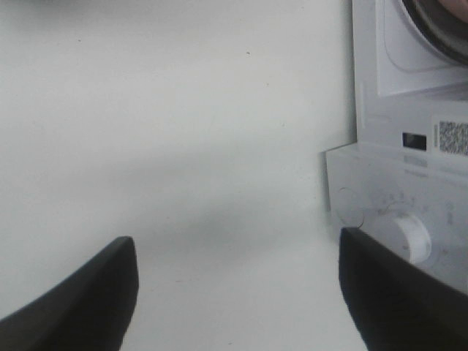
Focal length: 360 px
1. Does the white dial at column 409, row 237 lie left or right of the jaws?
right
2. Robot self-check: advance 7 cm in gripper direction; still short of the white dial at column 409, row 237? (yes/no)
yes
